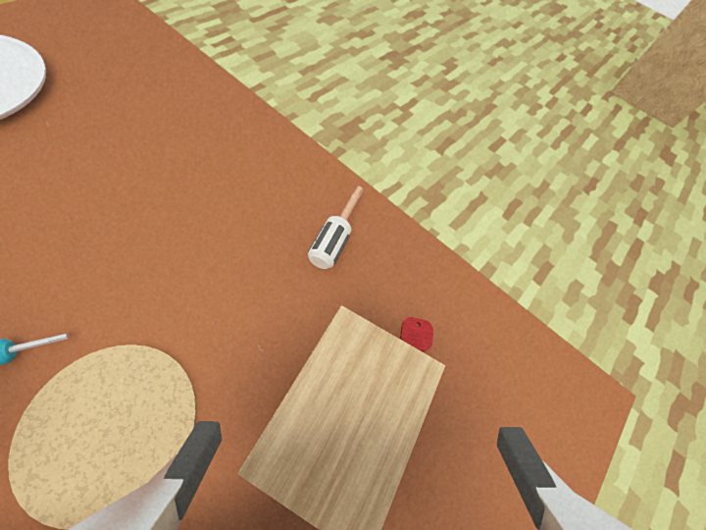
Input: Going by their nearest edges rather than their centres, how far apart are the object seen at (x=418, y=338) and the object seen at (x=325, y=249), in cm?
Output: Around 7.3 centimeters
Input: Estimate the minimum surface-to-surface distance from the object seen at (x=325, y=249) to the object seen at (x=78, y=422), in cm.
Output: Around 12.1 centimeters
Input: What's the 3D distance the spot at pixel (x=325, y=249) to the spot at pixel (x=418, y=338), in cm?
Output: Around 10.3 centimeters
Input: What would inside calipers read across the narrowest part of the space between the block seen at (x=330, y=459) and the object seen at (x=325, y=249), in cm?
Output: Around 6.1 centimeters
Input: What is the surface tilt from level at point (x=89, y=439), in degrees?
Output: Around 0 deg
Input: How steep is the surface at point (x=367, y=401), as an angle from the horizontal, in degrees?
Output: Around 0 deg
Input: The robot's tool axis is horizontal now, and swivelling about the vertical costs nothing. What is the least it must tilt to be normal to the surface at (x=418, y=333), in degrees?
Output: Around 90 deg
